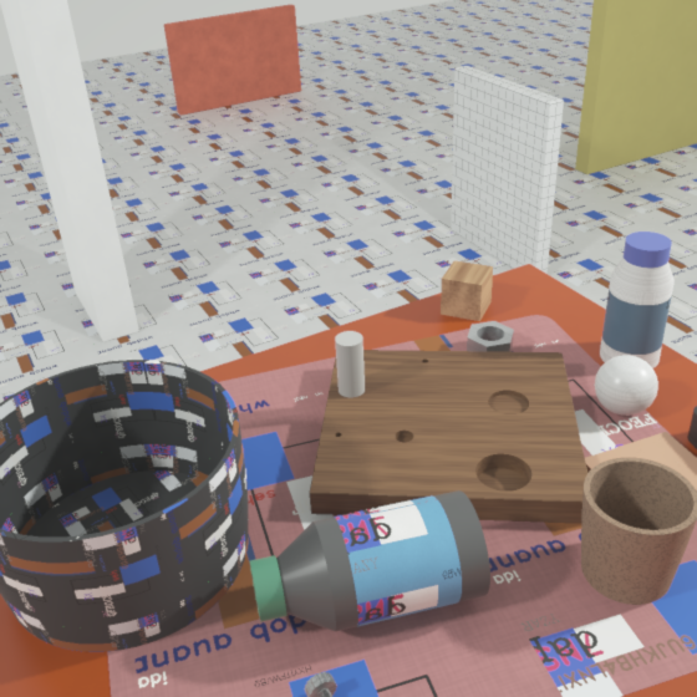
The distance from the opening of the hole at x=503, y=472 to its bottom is 0.5 inches.
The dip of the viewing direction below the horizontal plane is 33°.
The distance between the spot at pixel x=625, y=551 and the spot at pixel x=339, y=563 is 5.5 inches.
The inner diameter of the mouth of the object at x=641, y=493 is 2.0 inches.
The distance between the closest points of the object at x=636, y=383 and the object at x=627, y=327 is 1.1 inches.
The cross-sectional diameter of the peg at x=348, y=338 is 0.7 inches.
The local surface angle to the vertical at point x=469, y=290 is 1°.
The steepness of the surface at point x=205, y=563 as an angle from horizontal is 87°.
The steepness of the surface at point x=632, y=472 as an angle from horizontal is 87°.
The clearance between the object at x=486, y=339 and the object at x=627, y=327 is 2.5 inches.
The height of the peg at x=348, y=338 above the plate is 1.6 inches.
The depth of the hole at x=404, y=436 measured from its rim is 0.2 inches.
